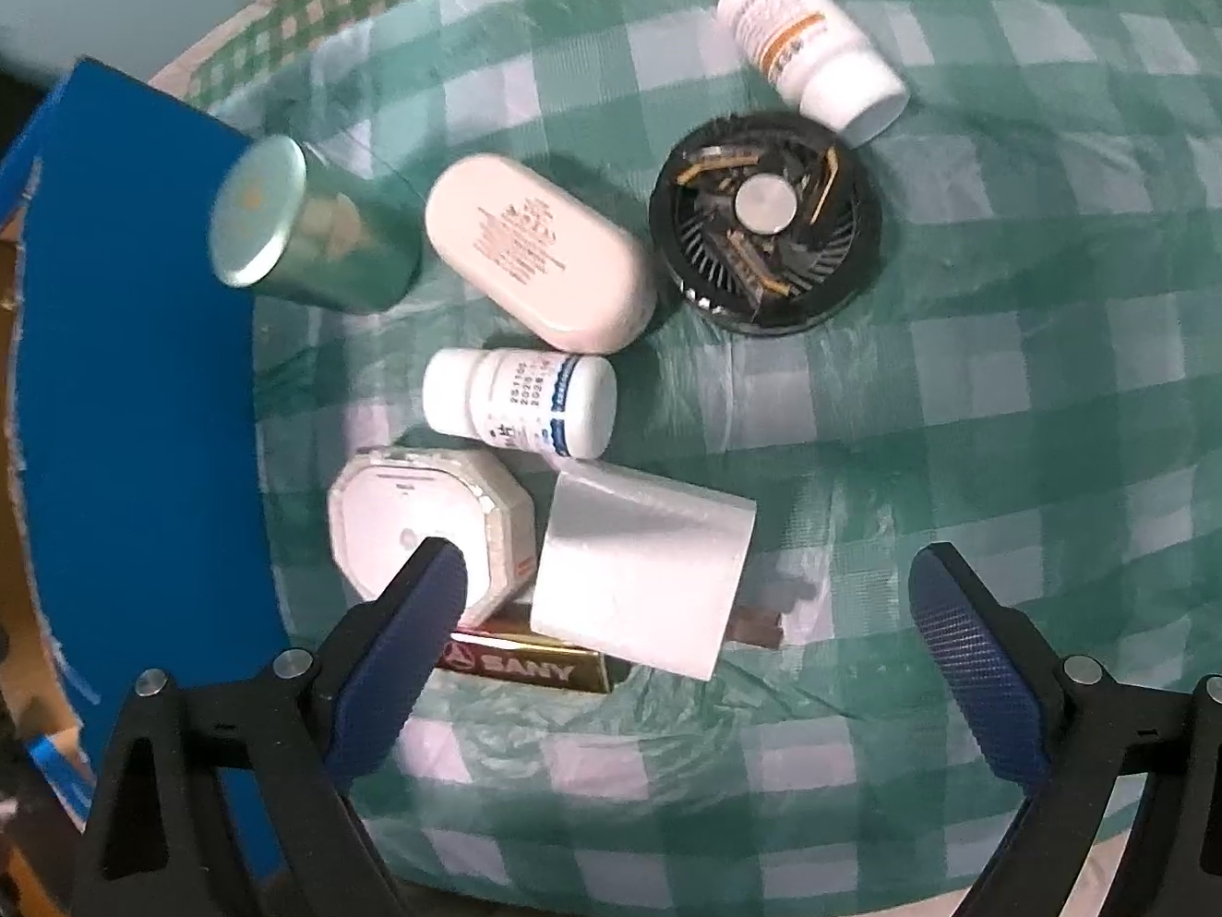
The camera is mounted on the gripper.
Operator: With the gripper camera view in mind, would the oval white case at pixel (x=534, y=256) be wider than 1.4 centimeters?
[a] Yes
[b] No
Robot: [a] Yes
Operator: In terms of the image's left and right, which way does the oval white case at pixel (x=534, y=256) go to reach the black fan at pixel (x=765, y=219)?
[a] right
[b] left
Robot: [a] right
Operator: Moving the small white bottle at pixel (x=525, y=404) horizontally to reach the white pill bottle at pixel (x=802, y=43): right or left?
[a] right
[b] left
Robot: [a] right
